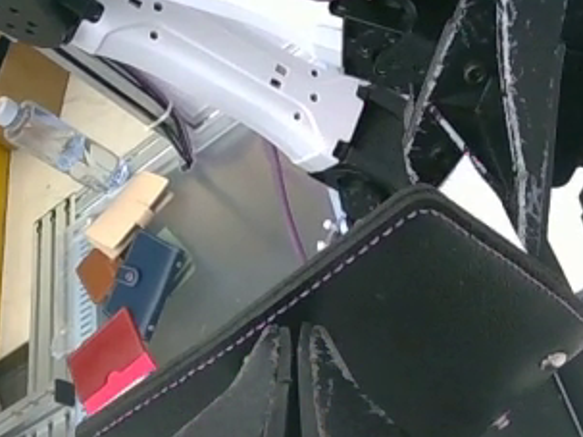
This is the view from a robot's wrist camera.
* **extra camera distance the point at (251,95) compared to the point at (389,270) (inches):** 14
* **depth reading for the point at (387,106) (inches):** 21
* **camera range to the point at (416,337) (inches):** 7
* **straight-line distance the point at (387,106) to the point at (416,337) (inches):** 15
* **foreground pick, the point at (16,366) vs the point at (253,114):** point at (253,114)
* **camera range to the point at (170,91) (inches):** 35
